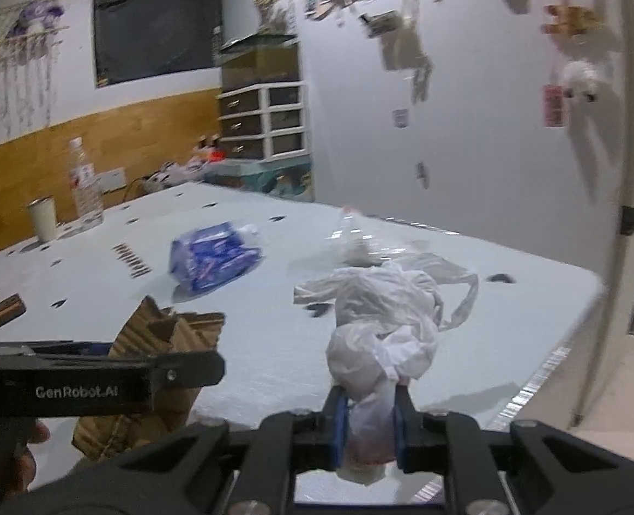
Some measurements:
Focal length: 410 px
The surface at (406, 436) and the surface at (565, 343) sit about 0.254 m from each other.
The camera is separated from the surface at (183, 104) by 1.721 m.
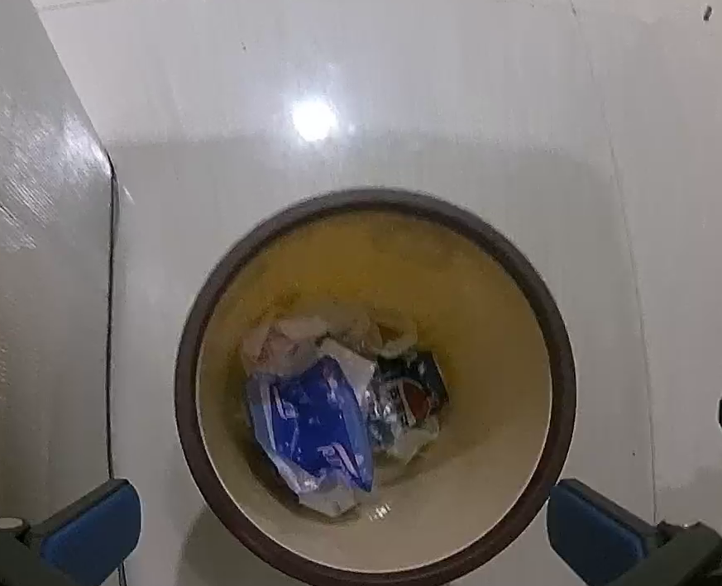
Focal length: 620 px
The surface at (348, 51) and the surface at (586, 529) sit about 0.668 m from each other.
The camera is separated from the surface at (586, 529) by 0.114 m.
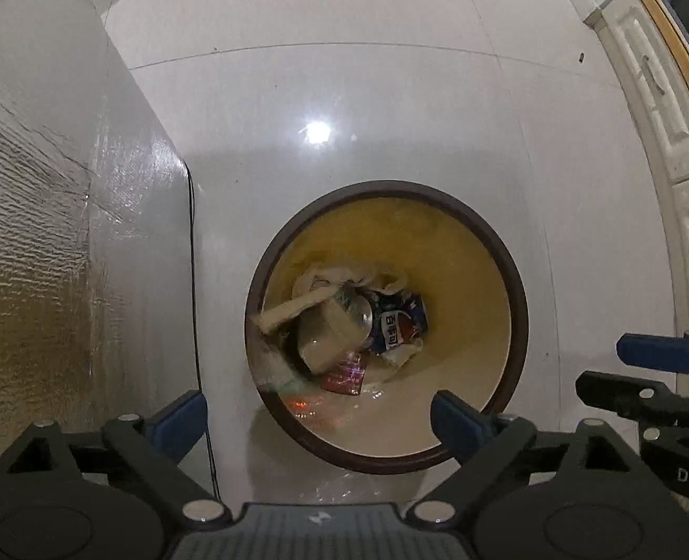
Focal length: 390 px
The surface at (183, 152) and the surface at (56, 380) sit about 0.500 m from each other.
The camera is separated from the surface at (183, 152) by 0.560 m.
